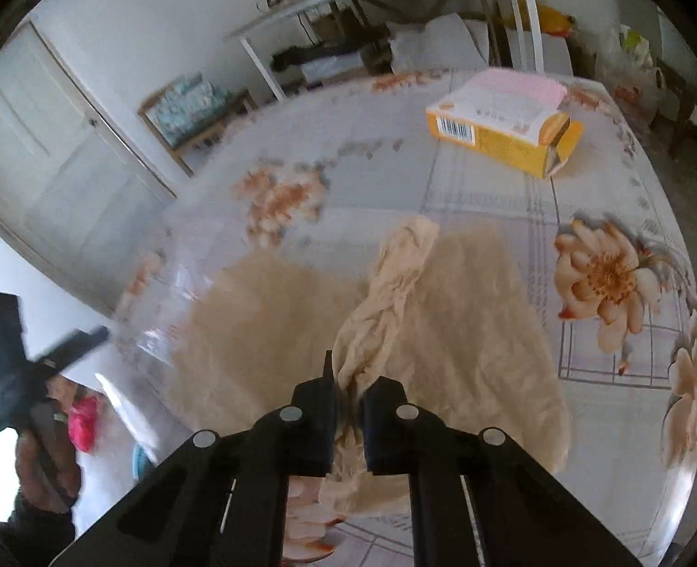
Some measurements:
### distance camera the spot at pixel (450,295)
I'd estimate 14.3 cm.

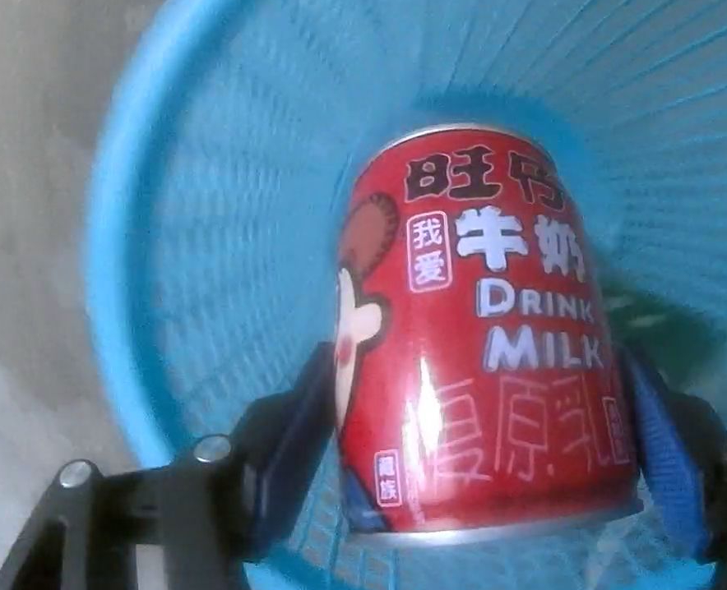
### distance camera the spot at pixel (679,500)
I'd estimate 6.8 cm.

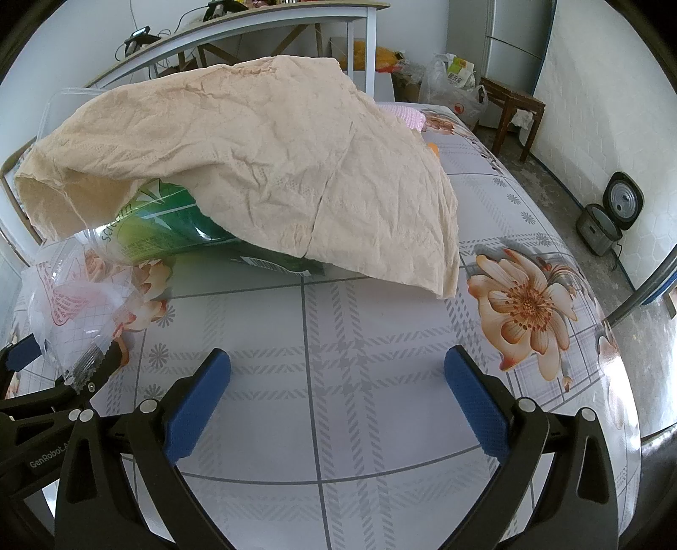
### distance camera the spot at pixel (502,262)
I'd estimate 15.2 cm.

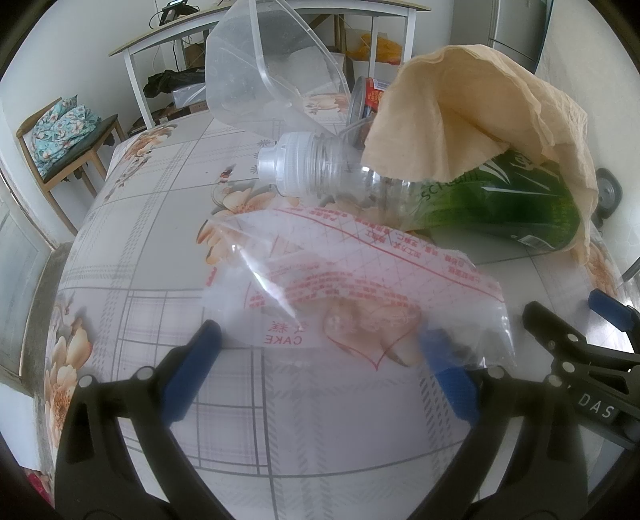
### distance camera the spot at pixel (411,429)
I'd estimate 9.0 cm.

